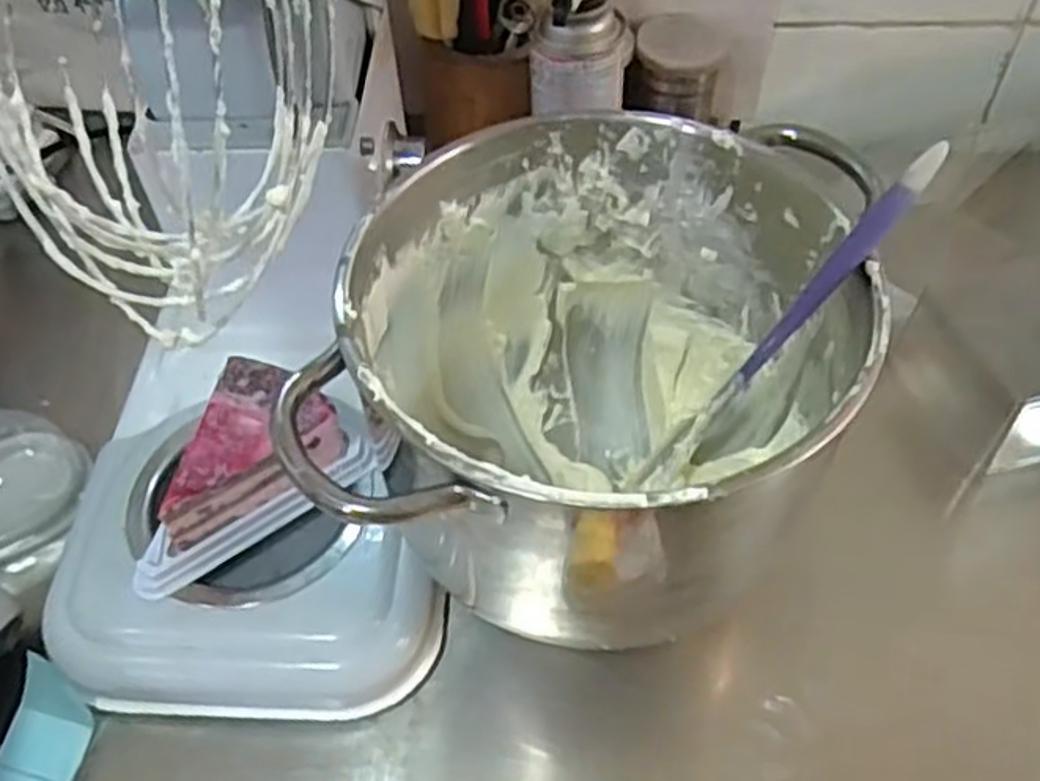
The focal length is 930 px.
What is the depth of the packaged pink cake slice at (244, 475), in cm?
52.4
